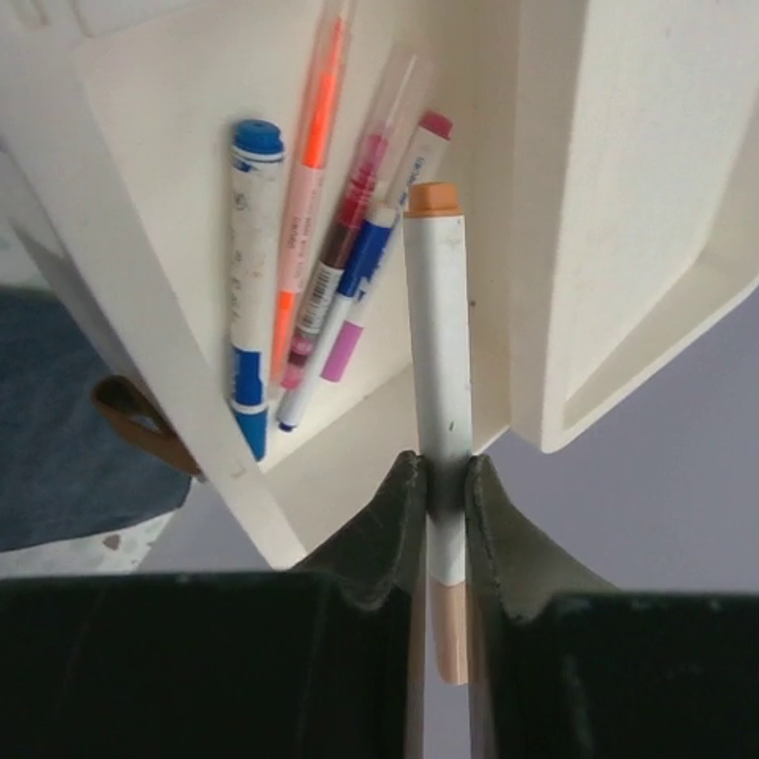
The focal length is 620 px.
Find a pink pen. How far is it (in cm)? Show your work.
Position in the image: (408, 71)
Edge pixels: (296, 386), (415, 52)
Apparent size = √((415 - 296)² + (386 - 52)²) = 355 px
Actual size ≈ 14.0 cm
Distance from the camera = focal length · actual size / apparent size = 620 · 14.0 / 355 = 24.5 cm
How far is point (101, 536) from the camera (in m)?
0.467
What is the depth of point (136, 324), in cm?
13.1
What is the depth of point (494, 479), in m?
0.122
